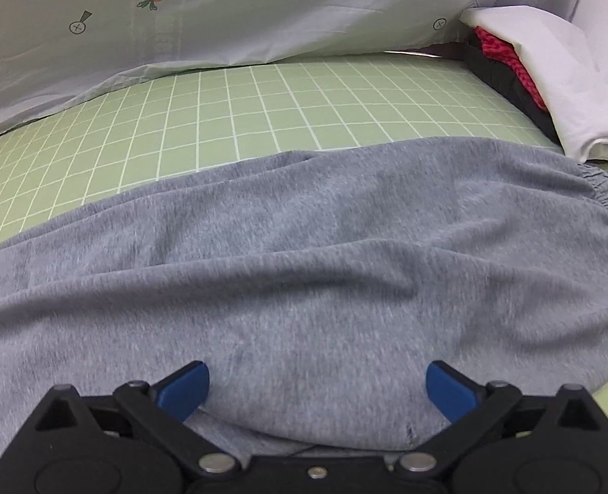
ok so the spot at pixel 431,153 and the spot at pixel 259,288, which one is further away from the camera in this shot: The spot at pixel 431,153.
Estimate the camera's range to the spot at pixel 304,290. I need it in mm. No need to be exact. 188 mm.
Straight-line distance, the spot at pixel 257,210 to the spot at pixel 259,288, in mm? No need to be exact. 82 mm.
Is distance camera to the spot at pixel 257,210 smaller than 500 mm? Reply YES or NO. YES.
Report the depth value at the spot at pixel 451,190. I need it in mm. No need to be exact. 266 mm.
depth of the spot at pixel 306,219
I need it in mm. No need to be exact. 235 mm.
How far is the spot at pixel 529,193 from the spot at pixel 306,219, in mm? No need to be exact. 191 mm.
